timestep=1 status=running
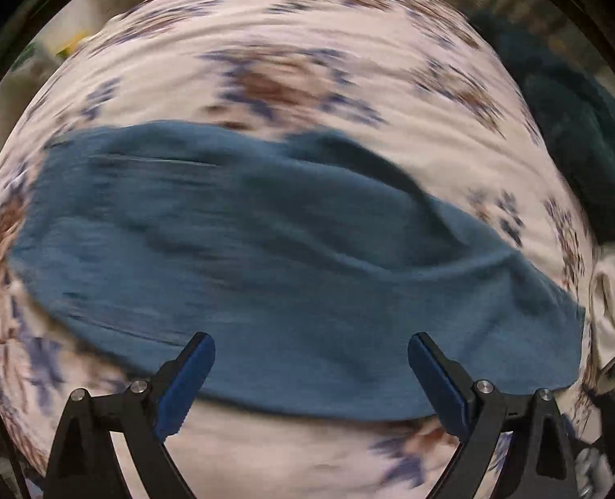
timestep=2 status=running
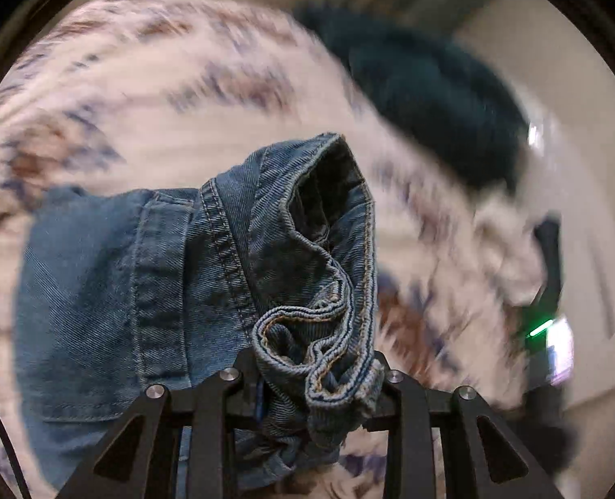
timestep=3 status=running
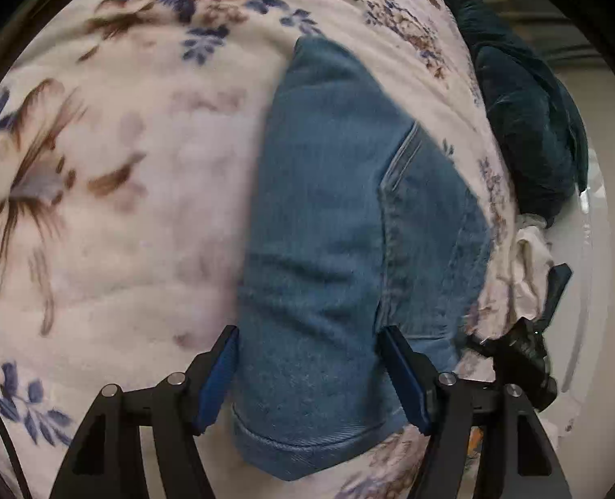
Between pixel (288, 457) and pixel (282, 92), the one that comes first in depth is pixel (288, 457).
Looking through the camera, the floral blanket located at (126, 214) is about 0.098 metres away.
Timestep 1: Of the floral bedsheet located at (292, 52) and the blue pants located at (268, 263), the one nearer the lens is the blue pants.
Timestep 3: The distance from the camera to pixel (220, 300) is 0.126 metres.
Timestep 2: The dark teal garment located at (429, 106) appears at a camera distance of 0.473 metres.
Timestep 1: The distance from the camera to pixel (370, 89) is 0.265 metres.
